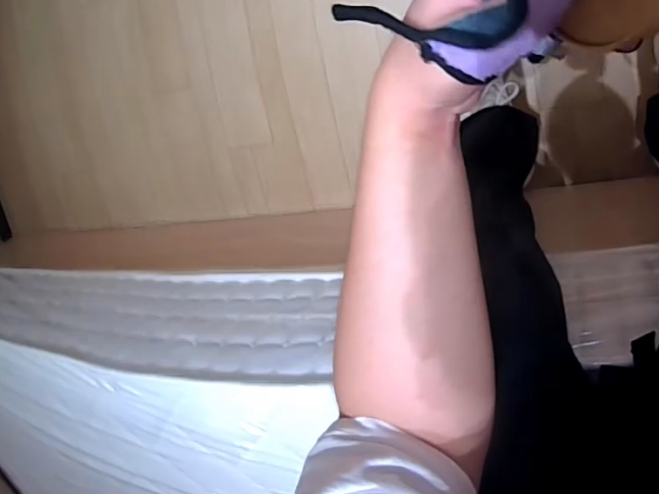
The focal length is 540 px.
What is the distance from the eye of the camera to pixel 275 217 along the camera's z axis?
42.40 inches

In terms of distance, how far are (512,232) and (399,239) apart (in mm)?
225

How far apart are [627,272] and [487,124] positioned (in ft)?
0.856

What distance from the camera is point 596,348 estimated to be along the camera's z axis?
1.461 ft

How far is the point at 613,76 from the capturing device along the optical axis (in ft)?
2.363

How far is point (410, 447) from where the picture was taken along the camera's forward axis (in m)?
0.317

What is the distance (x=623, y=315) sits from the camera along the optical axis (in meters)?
0.471

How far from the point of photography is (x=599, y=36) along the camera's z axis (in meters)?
0.190

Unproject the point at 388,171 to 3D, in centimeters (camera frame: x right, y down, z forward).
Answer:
(3.3, -4.2, 29.5)

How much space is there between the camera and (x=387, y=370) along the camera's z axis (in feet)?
1.063

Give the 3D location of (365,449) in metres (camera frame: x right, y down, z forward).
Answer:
(0.015, 0.123, 0.314)

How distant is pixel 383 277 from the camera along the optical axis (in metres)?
0.313

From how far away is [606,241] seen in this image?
652 mm

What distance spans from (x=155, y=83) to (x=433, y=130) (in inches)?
36.85

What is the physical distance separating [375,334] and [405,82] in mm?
149

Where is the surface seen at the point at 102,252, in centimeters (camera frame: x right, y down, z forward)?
(-65.8, 3.8, 144.1)
